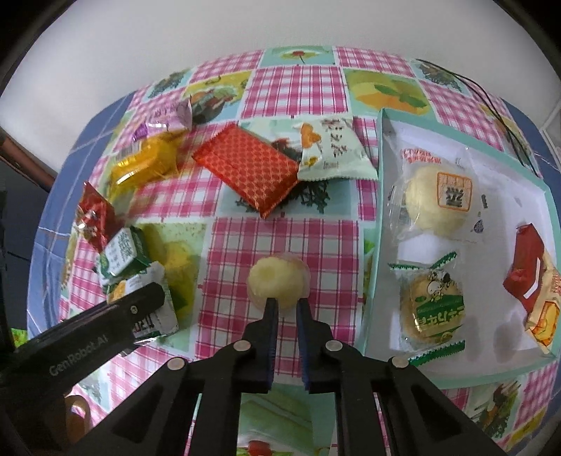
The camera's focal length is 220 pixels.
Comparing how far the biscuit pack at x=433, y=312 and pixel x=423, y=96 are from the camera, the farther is pixel x=423, y=96.
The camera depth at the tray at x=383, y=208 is fourteen centimetres.
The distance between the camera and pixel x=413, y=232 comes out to fifteen centimetres.
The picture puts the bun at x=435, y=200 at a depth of twelve centimetres.
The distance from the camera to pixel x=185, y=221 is nineteen centimetres.
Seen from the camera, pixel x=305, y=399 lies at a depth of thirteen centimetres.
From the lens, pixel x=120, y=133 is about twenty-six centimetres away.
